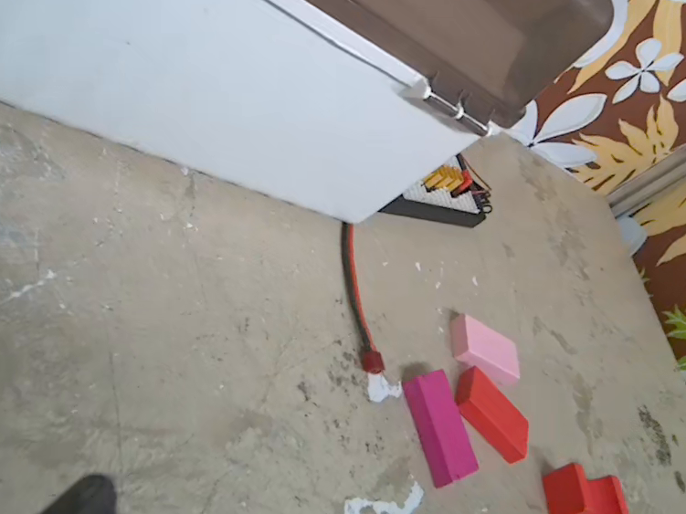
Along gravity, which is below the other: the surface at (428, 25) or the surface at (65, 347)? surface at (65, 347)
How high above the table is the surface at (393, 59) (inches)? 5.3
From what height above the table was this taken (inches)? 10.2
